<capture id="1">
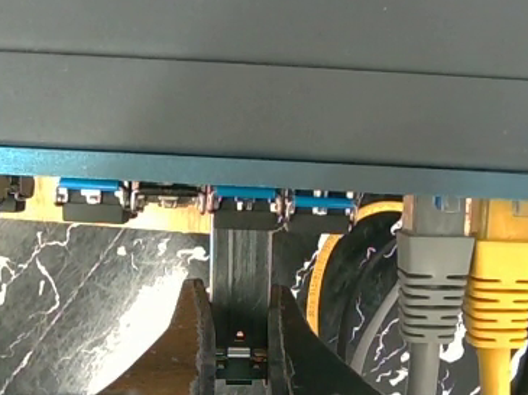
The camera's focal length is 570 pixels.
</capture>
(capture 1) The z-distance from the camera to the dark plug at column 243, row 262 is 13cm.
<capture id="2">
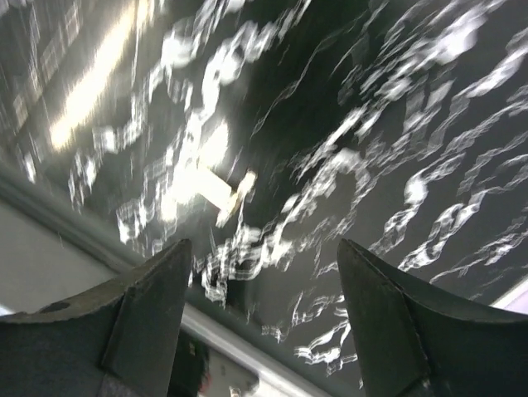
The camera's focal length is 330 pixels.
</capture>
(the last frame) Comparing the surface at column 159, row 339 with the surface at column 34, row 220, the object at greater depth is the surface at column 34, row 220.
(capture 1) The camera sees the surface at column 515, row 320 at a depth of 11cm.
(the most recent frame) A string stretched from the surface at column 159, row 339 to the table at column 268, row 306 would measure 28cm.
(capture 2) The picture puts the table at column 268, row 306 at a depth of 37cm.
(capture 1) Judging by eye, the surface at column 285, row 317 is 12cm from the camera.
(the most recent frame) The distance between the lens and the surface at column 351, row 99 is 29cm.
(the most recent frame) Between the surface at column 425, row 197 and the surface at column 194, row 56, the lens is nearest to the surface at column 194, row 56.
